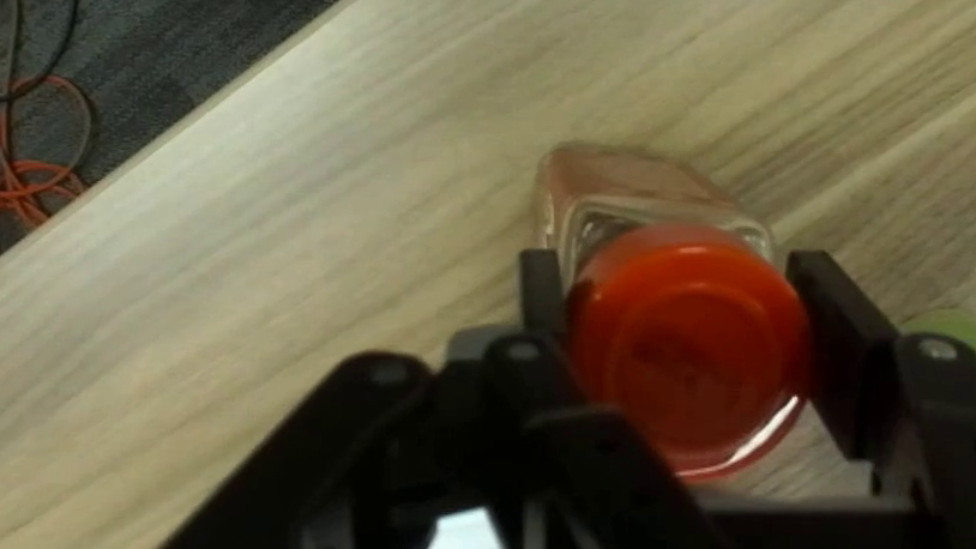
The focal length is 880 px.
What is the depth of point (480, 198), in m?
0.251
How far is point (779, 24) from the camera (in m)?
0.244
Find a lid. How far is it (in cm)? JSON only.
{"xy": [691, 339], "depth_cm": 14.8}
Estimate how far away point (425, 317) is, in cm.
25.7
